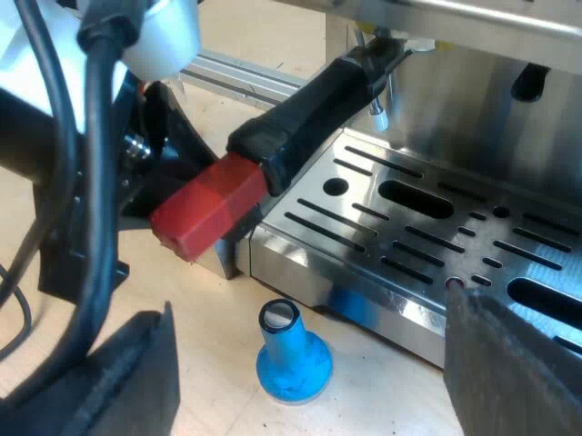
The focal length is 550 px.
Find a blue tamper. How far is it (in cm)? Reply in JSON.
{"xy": [294, 359], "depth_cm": 34.0}
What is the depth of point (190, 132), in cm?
23.6
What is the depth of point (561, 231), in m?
0.36
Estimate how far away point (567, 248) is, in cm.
35.0
